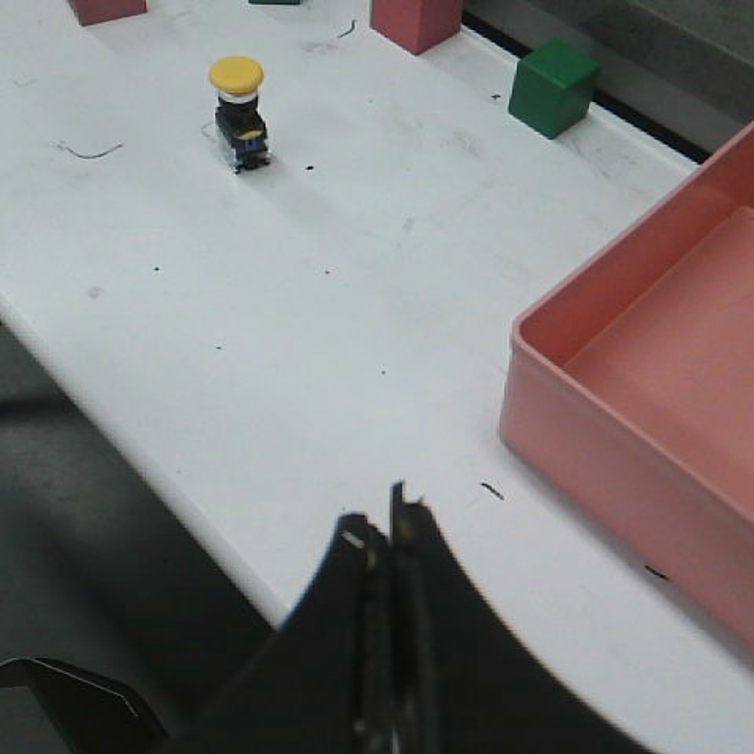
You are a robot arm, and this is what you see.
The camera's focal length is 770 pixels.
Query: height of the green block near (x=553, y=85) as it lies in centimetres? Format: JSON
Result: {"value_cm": 5.1}
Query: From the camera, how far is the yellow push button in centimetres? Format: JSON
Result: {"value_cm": 54.0}
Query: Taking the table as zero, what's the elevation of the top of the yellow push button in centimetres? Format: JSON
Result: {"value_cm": 7.5}
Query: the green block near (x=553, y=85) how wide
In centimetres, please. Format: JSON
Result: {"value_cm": 6.5}
